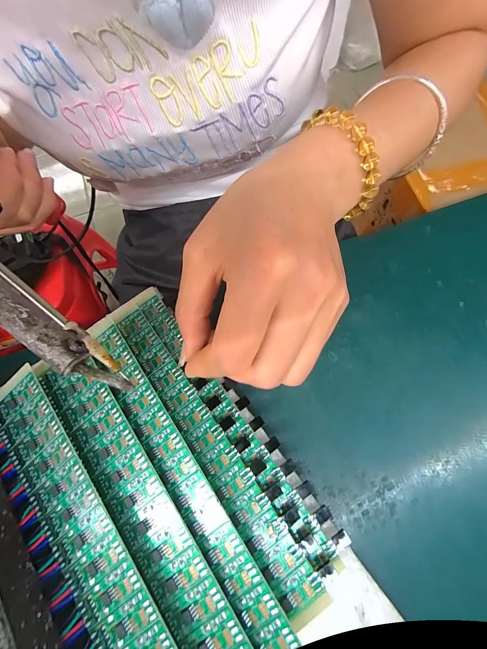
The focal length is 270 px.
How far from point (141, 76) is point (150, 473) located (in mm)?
220

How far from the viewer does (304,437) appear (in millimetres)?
148

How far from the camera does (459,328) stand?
0.16 meters

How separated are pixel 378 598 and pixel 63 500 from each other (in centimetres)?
14.5

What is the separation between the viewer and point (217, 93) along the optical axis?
0.548 ft

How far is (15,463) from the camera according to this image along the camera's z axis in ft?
0.44

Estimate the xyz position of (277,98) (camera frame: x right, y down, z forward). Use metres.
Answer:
(0.023, -0.149, 0.181)

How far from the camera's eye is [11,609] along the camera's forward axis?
10.3cm

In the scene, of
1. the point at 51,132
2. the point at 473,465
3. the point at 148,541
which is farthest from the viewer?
the point at 51,132

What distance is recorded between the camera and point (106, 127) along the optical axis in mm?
190

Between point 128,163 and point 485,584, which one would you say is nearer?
point 485,584

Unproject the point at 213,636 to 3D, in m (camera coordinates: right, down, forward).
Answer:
(-0.012, 0.121, 0.106)

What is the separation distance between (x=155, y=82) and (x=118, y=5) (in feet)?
0.11

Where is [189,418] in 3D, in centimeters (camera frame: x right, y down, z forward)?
(-2.7, 4.7, 13.9)

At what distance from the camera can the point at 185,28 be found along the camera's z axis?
5.35 inches

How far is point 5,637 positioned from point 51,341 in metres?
0.11

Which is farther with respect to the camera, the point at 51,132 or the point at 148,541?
the point at 51,132

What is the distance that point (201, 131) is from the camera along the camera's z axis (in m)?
0.19

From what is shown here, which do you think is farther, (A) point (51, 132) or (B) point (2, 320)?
(A) point (51, 132)

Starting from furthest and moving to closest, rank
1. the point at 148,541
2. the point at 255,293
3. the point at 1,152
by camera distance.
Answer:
the point at 1,152, the point at 148,541, the point at 255,293

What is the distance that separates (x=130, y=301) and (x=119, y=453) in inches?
3.30

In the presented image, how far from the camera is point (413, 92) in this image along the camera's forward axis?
18.4 cm

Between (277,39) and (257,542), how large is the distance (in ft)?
0.86
